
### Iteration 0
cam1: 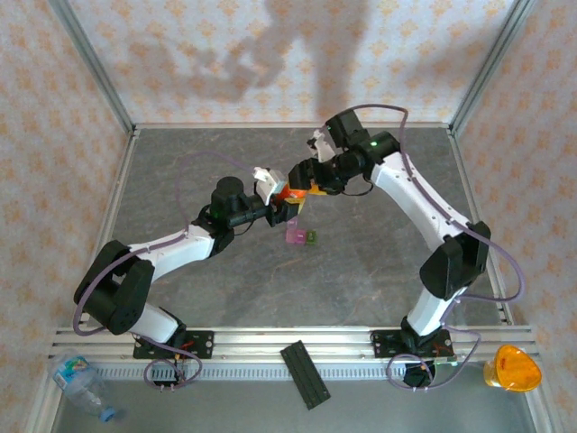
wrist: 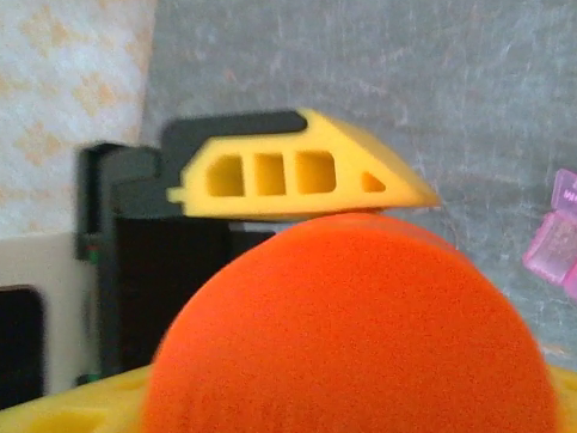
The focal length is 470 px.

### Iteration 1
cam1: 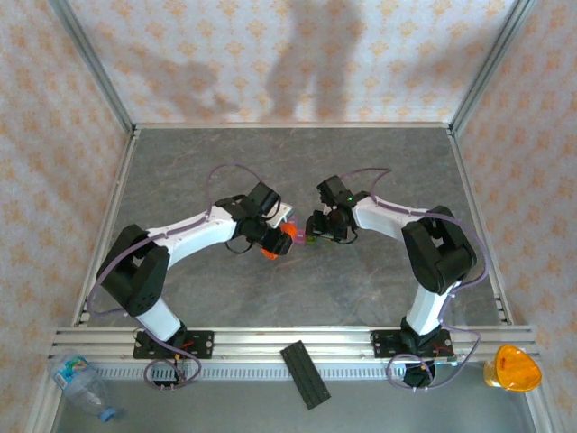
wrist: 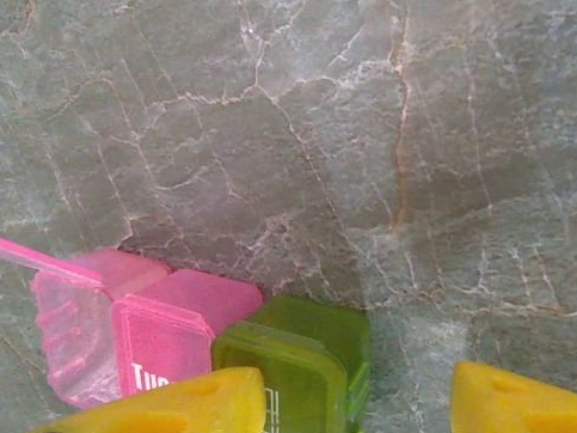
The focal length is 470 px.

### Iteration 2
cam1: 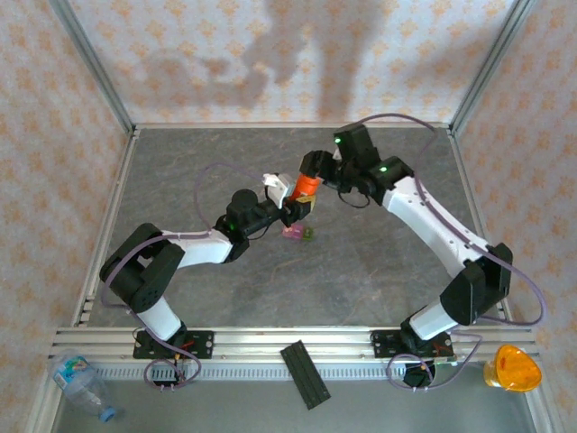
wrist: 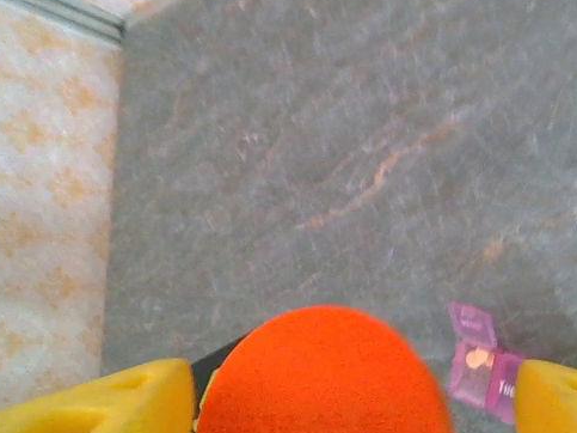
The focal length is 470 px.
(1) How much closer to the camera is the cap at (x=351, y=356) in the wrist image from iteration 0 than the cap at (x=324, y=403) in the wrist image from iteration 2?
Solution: 3.0 centimetres
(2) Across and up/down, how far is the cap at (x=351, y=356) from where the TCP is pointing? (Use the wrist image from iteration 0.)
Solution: Left: 0.1 centimetres and up: 2.9 centimetres
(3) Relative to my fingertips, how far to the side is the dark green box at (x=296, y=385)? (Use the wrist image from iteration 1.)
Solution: Left: 1.1 centimetres
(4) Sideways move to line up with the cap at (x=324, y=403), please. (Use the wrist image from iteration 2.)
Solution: Left: 0.6 centimetres
